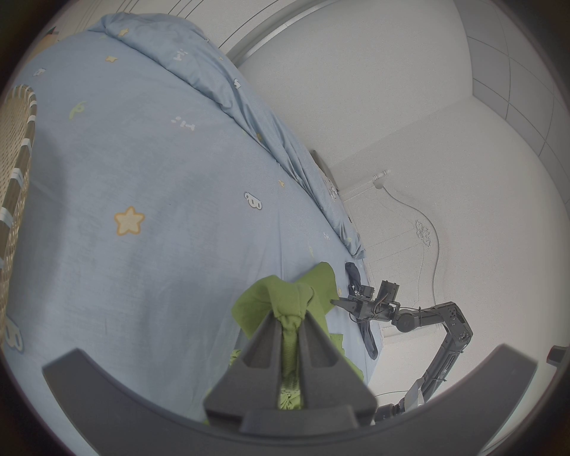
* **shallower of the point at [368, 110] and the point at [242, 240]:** the point at [242, 240]
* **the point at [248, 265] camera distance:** 248 millimeters
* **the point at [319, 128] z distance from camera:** 1398 millimeters
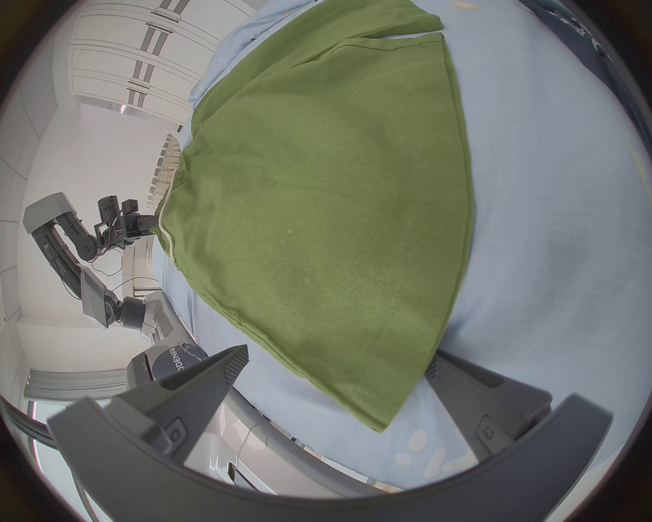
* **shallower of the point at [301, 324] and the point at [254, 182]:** the point at [301, 324]
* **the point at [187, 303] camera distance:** 237 millimeters
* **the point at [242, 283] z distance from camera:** 136 millimeters
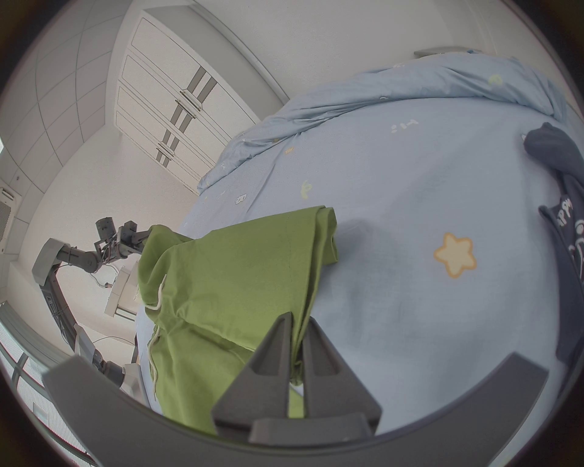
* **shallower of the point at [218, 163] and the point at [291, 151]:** the point at [291, 151]
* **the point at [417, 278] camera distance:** 98 millimeters
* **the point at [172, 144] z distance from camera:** 1286 millimeters
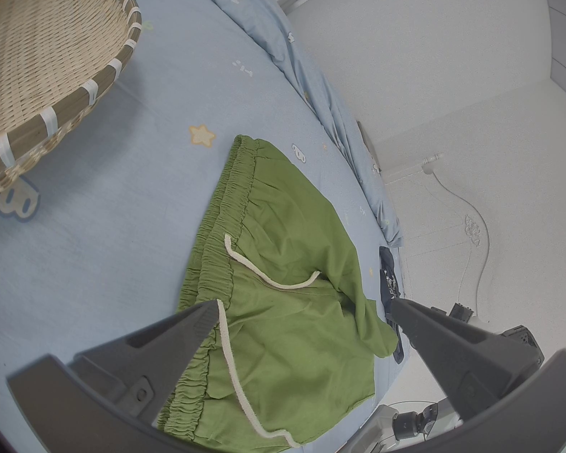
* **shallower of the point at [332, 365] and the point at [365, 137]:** the point at [332, 365]
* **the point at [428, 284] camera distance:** 980 millimeters
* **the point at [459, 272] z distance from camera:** 862 millimeters
